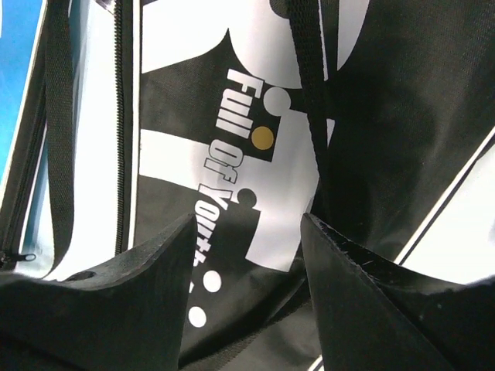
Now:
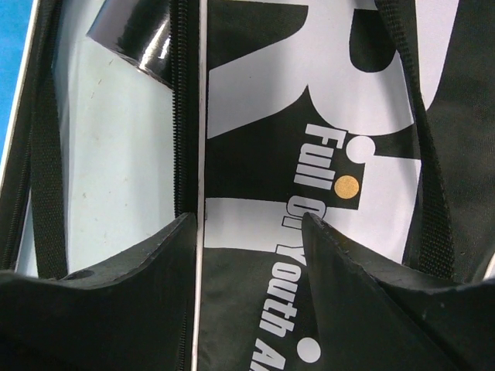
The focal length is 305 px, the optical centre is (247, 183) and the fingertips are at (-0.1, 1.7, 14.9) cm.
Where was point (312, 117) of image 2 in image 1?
[233, 63]
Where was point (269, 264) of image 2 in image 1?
[192, 201]
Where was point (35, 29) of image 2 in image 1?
out of view
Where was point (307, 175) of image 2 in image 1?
[228, 120]
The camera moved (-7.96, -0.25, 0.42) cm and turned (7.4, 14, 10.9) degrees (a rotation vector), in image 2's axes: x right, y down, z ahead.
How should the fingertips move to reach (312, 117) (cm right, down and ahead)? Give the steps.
Match in image 1: (233, 63)
Lens distortion: small
Without the rotation = (233, 63) rotated by (-7.4, -14, -10.9) degrees = (139, 114)
Parallax in x = 139 − 312 = -173 px
Pixels from centre = 139 − 247 = -108 px
Depth = (focal length × move right − pixels from centre × move ahead) ÷ parallax = (305 × (-7.96) − (-108) × 0.42) ÷ (-173) = (-2427.8 − (-45.36)) ÷ (-173) = -2382.44 ÷ (-173) = 13.8 cm
Right of the camera = (x − centre x) × depth ÷ focal length = (312 − 247) × 13.8 ÷ 305 = 2.9 cm
Down from the camera = (y − centre y) × depth ÷ focal length = (117 − 183) × 13.8 ÷ 305 = -3.0 cm
Offset = (right, down, depth) − fingertips = (2.9, -3.0, 13.8) − (-0.1, 1.7, 14.9) = (3.0, -4.7, -1.1) cm
Would closing now pinch that exact spot? no
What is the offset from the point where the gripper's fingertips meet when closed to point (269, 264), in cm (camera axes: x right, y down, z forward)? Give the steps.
Match in image 1: (192, 201)
Lens distortion: small
Without the rotation = (192, 201) rotated by (-7.4, -14, -10.9) degrees = (117, 263)
Parallax in x = 117 − 269 = -152 px
Pixels from centre = 117 − 247 = -130 px
Depth = (focal length × move right − pixels from centre × move ahead) ÷ parallax = (305 × (-7.96) − (-130) × 0.42) ÷ (-152) = (-2427.8 − (-54.6)) ÷ (-152) = -2373.2 ÷ (-152) = 15.6 cm
Right of the camera = (x − centre x) × depth ÷ focal length = (269 − 247) × 15.6 ÷ 305 = 1.1 cm
Down from the camera = (y − centre y) × depth ÷ focal length = (264 − 183) × 15.6 ÷ 305 = 4.1 cm
Offset = (right, down, depth) − fingertips = (1.1, 4.1, 15.6) − (-0.1, 1.7, 14.9) = (1.2, 2.4, 0.7) cm
Would closing now pinch that exact spot? no
